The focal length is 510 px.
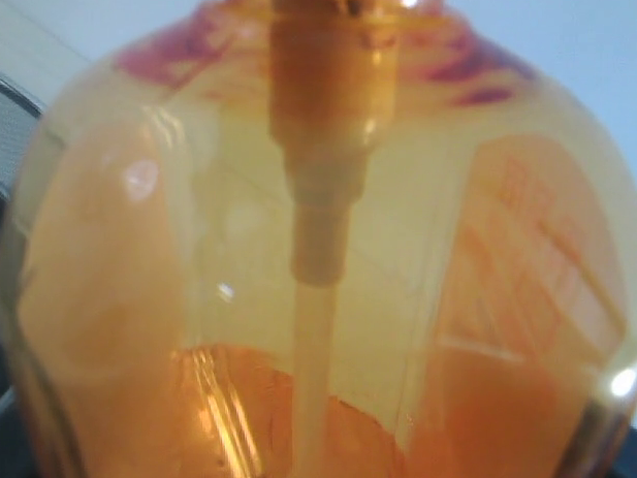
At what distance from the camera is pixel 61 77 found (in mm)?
404

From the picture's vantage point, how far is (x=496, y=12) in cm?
38.8

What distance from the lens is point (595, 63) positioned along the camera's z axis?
1.318 ft

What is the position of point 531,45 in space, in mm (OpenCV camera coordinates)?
(167, -152, 400)

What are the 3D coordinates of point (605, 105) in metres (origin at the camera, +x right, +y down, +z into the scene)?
(0.230, -0.107, 0.411)

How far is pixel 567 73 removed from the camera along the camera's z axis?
428 mm

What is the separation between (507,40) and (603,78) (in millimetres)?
83

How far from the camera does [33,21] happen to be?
44.6 cm

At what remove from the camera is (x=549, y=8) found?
380mm

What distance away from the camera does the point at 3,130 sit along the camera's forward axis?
0.685 ft

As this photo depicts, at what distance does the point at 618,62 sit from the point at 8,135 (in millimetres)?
407

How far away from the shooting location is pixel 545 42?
401 mm

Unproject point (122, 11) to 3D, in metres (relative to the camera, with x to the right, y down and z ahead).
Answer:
(-0.167, -0.193, 0.428)

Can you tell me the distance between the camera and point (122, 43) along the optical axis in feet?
1.448
